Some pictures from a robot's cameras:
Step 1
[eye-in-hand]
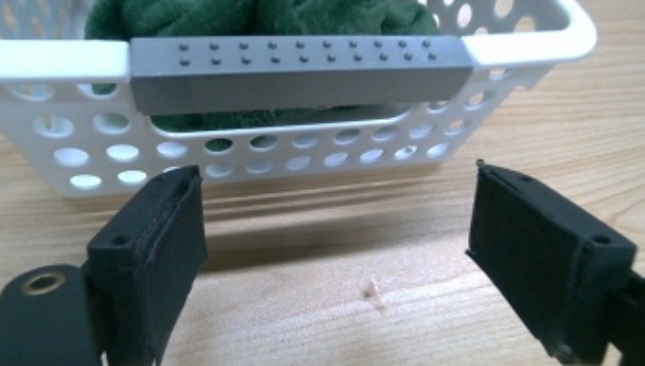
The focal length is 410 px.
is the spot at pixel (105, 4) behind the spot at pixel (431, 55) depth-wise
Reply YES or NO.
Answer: YES
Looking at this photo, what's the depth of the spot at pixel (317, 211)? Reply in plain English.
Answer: The camera is 15.8 cm from the spot at pixel (317, 211).
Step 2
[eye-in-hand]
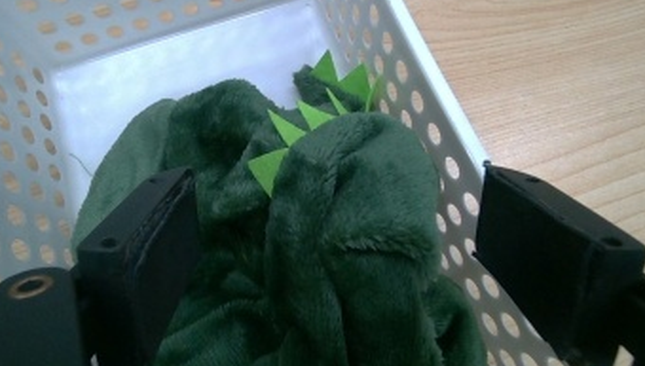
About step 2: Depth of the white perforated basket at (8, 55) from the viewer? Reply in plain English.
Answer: The camera is 17.9 cm from the white perforated basket at (8, 55).
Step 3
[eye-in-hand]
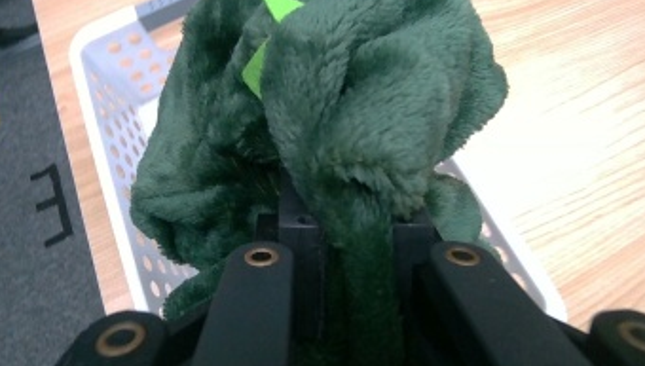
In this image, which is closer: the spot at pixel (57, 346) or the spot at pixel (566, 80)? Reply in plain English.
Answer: The spot at pixel (566, 80) is the nearer one.
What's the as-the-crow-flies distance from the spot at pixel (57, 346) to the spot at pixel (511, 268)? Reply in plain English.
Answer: Approximately 96.5 cm.
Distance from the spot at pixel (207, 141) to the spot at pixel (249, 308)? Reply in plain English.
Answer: ~5.7 cm
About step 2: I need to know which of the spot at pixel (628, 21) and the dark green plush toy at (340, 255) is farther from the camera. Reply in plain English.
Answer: Farther: the spot at pixel (628, 21)
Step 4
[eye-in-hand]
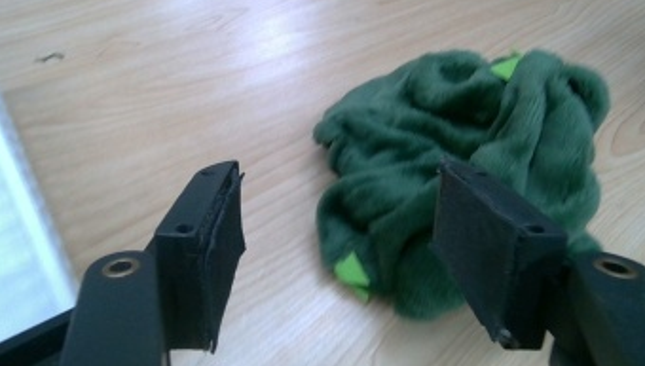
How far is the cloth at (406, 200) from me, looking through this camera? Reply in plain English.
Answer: It's roughly 18.8 cm from the lens.
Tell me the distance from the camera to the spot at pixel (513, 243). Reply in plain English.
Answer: I'd estimate 7.3 cm.
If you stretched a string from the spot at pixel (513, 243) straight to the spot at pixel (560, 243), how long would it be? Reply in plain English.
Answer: Around 0.7 cm, point to point.
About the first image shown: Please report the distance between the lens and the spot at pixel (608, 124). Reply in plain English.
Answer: It's 21.8 cm away.
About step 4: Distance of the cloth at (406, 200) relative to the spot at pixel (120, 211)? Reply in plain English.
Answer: ~15.3 cm
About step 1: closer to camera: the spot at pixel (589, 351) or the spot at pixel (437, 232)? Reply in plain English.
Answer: The spot at pixel (589, 351), I think.
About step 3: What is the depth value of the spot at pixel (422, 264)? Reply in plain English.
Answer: It's 7.8 cm away.
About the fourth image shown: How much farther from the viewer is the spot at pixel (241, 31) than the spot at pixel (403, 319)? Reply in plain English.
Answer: by 12.6 cm
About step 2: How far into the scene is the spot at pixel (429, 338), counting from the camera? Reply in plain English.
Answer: It's 11.9 cm away.
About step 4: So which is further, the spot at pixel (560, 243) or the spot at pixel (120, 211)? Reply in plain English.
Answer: My answer is the spot at pixel (120, 211).
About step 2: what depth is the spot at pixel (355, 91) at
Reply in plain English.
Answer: I'd estimate 19.1 cm.
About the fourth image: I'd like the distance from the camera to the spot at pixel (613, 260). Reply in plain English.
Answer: Approximately 6.8 cm.
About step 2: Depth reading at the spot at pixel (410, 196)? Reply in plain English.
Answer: It's roughly 11.4 cm from the lens.
